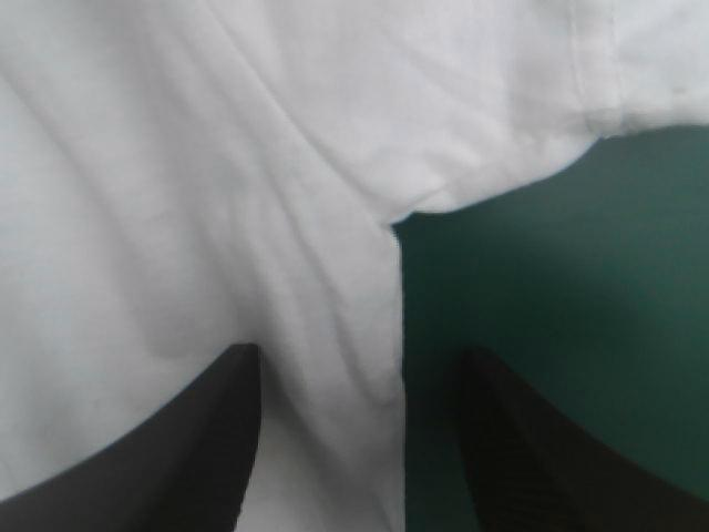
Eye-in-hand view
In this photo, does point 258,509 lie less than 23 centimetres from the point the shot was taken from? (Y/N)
Y.
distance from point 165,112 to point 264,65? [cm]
2.3
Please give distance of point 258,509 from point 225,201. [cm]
7.8
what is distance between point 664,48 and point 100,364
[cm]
13.7
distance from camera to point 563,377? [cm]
12.0
